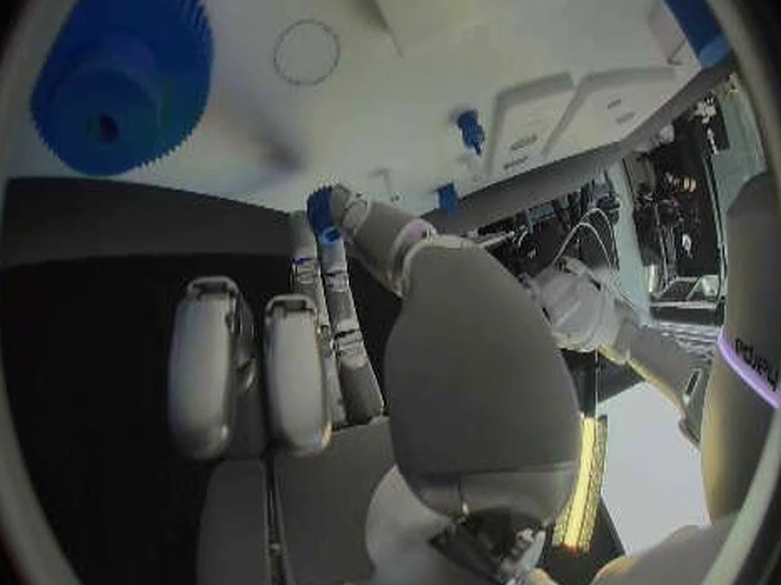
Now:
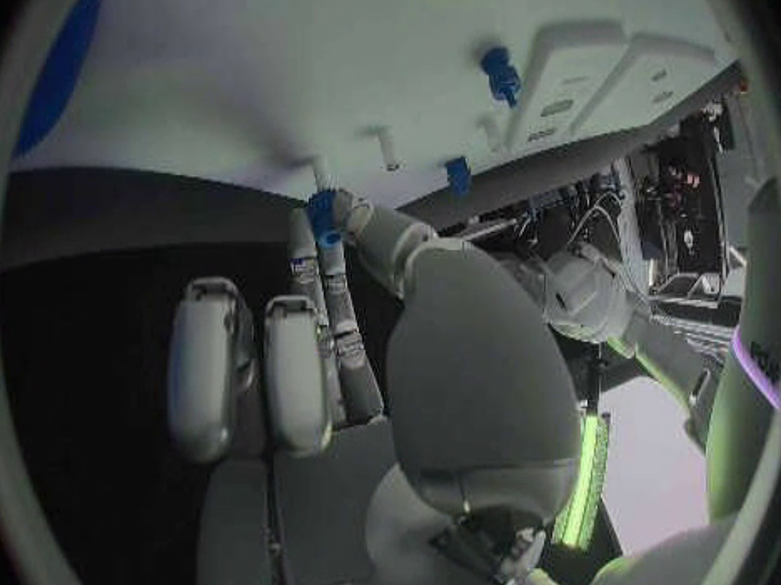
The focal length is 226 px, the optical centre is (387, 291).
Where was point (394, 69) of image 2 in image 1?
[393, 133]
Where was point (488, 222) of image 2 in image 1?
[487, 235]
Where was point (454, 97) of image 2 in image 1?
[438, 145]
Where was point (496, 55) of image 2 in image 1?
[468, 116]
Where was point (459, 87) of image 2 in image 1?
[441, 139]
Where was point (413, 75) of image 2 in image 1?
[406, 136]
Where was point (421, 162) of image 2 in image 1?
[416, 191]
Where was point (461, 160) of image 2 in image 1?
[449, 187]
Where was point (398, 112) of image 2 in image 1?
[396, 159]
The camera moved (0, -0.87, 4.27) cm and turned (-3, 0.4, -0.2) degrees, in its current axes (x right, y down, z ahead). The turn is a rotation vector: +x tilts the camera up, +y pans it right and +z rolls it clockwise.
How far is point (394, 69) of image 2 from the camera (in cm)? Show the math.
Same point in image 1: (393, 133)
Lens distortion: too large to triangulate
Depth ≈ 7.5 cm
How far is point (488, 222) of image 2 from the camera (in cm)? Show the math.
Same point in image 1: (487, 235)
Lens distortion: too large to triangulate
Depth ≈ 147.0 cm
